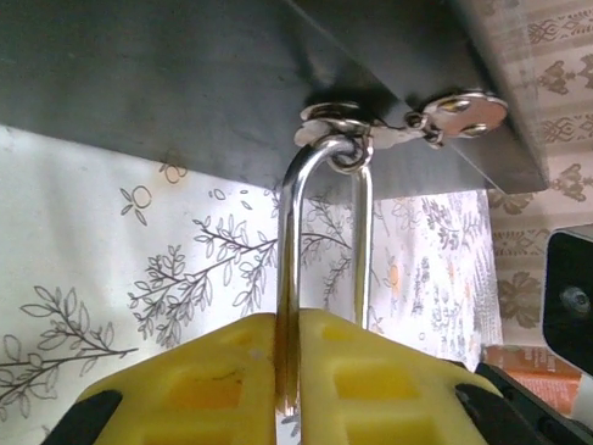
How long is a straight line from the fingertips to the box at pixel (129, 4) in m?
0.067 meters
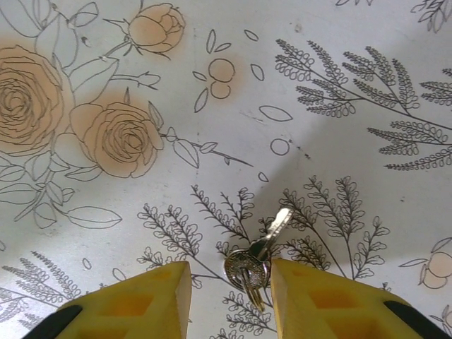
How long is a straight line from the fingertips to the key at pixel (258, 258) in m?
0.011 meters
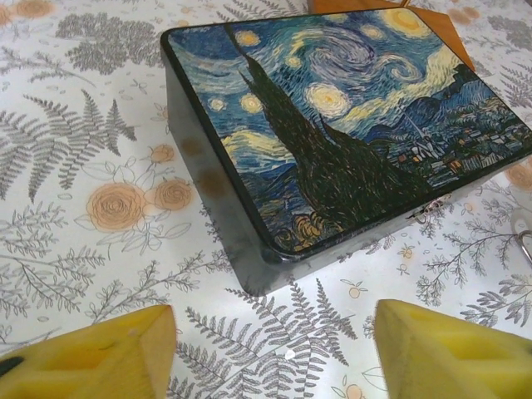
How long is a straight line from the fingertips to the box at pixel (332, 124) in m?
0.145 meters
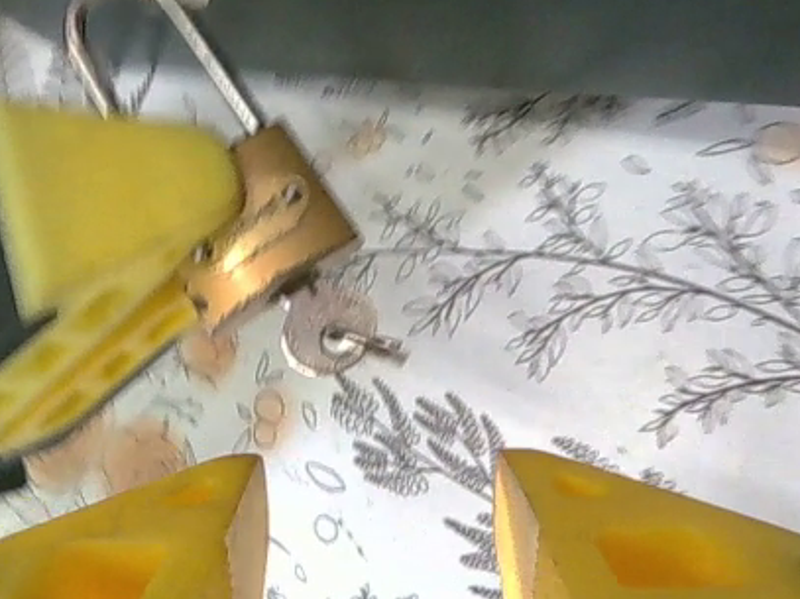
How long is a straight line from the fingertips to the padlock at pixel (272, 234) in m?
0.047 meters
